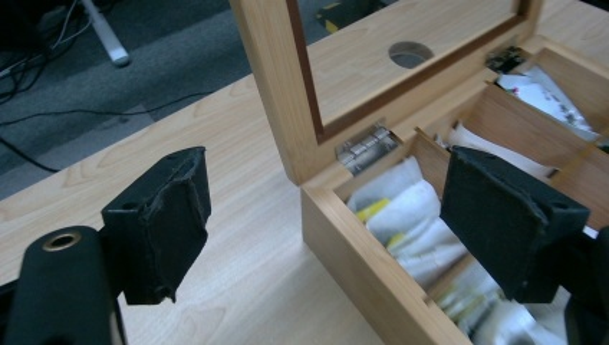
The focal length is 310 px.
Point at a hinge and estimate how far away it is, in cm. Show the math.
Position in the image: (361, 153)
Edge pixels: (358, 136), (374, 161)
Size in the image = √((374 − 358)² + (161 − 136)²) = 30 px
Real size ≈ 1.7 cm
Distance = focal length × real size / size in the image = 310 × 1.7 / 30 = 17.6 cm
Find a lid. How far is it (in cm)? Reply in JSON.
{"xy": [332, 85], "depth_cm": 31.8}
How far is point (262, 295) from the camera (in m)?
0.206
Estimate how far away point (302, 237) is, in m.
0.228
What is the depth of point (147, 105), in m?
1.236
